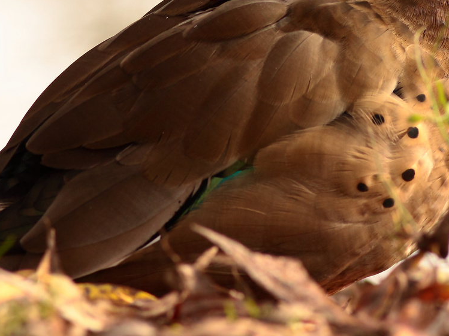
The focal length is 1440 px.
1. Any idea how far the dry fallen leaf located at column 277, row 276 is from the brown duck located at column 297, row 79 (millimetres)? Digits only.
134
